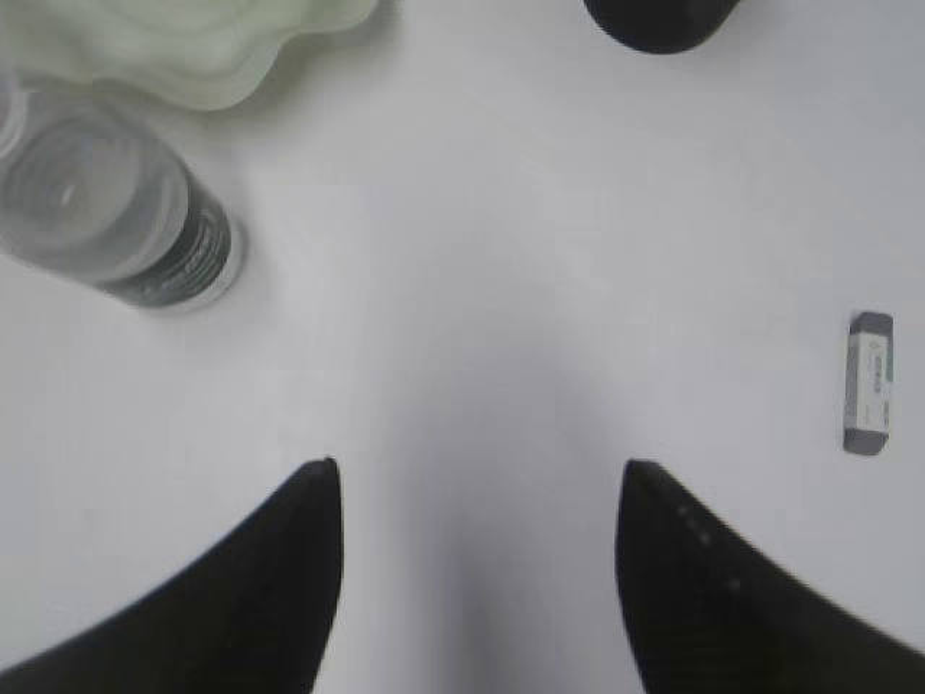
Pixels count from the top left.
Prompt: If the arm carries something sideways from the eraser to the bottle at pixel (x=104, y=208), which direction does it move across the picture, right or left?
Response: Left.

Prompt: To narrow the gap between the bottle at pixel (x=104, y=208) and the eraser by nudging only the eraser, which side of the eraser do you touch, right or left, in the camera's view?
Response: Right.

